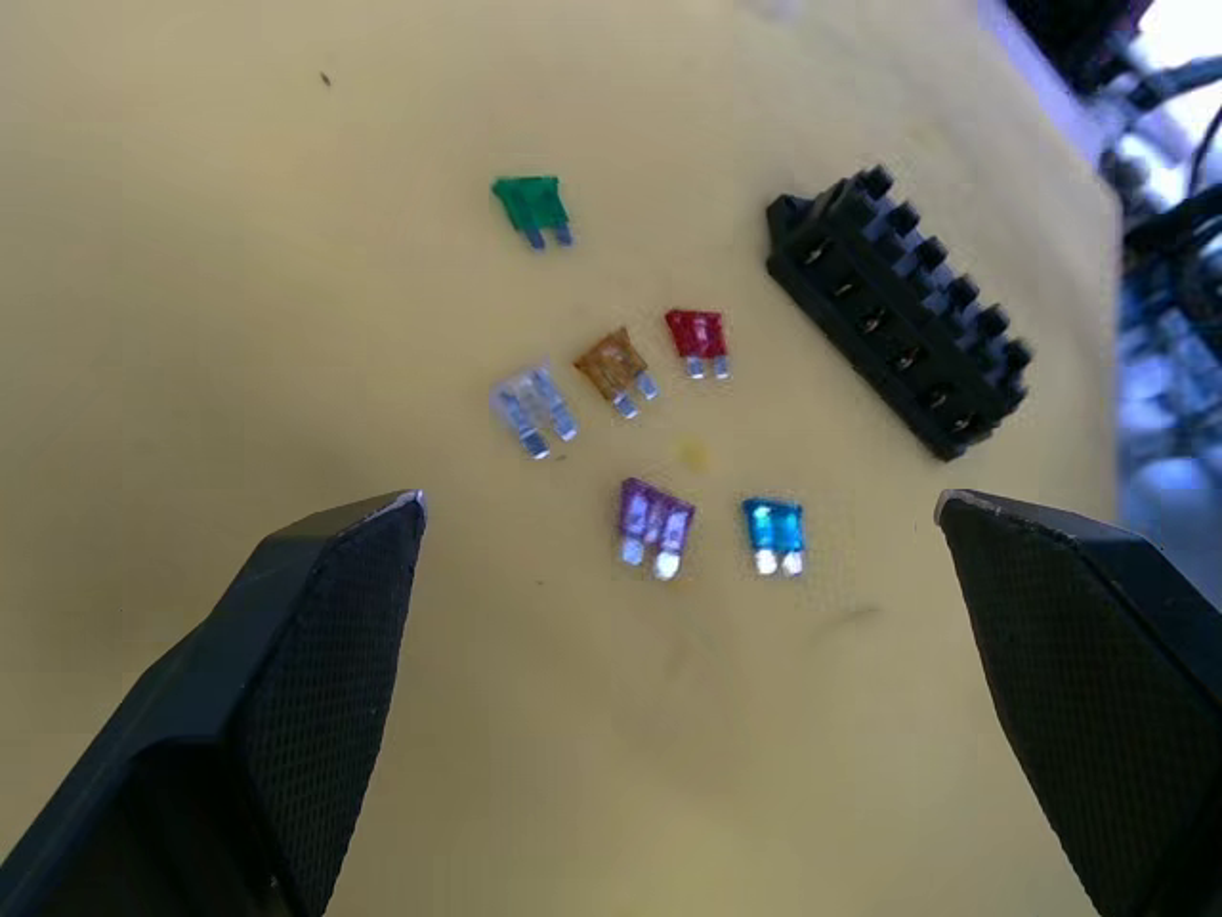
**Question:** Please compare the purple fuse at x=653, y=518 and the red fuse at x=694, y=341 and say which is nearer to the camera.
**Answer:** the purple fuse

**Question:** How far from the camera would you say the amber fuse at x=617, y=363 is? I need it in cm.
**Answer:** 18.9 centimeters

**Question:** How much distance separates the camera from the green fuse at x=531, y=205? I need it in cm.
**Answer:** 18.9 centimeters

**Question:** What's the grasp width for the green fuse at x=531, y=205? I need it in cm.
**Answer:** 1.5 centimeters

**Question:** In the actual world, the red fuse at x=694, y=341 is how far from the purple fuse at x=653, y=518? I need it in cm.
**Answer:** 5.7 centimeters

